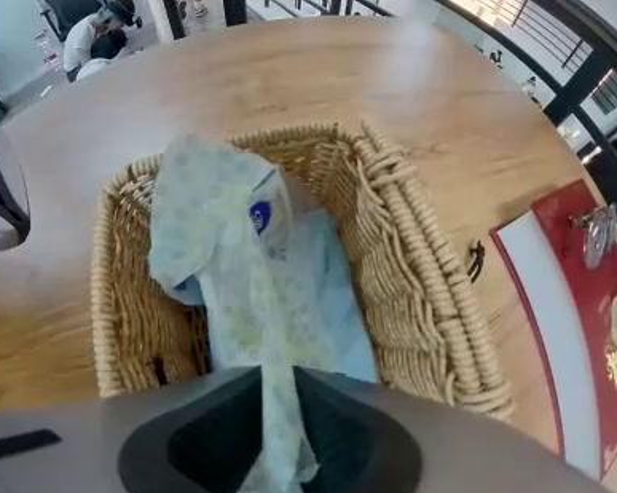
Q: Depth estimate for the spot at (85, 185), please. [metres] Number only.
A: 0.180
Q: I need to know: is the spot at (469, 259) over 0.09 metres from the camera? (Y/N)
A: Y
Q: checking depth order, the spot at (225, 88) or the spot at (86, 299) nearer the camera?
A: spot at (86, 299)
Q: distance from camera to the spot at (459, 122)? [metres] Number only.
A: 0.265
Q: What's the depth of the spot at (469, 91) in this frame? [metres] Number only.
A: 0.301
